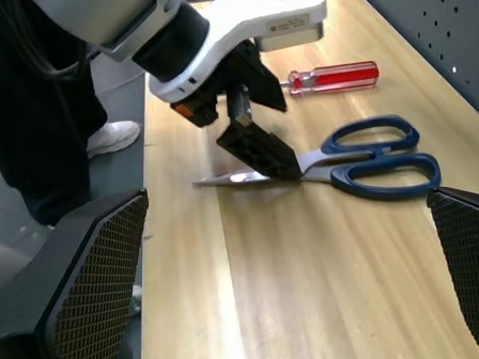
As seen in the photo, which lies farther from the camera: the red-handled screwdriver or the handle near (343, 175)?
The red-handled screwdriver.
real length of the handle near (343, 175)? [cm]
Roughly 8.0 centimetres.
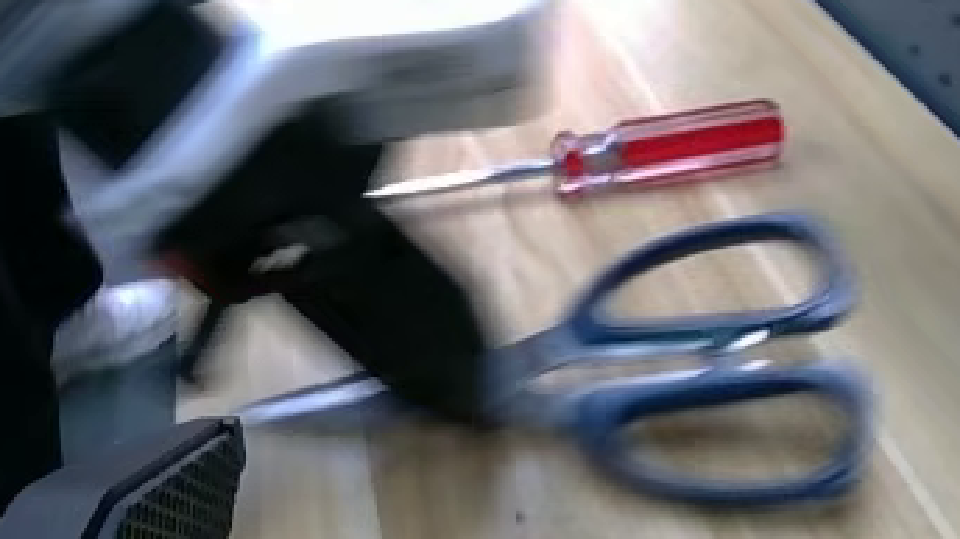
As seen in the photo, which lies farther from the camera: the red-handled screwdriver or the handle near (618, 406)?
The red-handled screwdriver.
